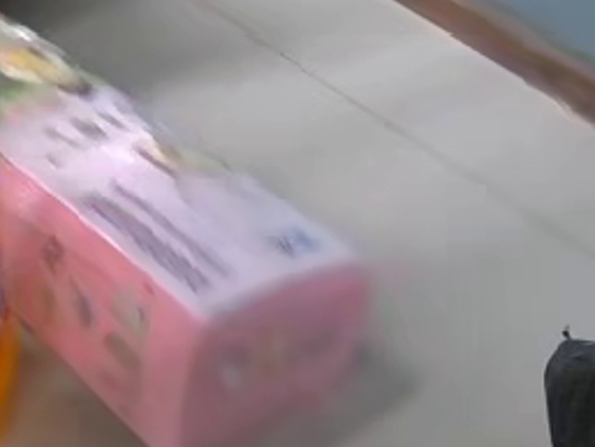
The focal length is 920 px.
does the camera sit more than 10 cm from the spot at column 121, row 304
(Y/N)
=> Y
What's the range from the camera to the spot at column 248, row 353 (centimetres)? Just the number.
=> 23.9
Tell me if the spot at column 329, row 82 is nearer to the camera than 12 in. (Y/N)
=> N
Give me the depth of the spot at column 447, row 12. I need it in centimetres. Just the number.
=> 46.6
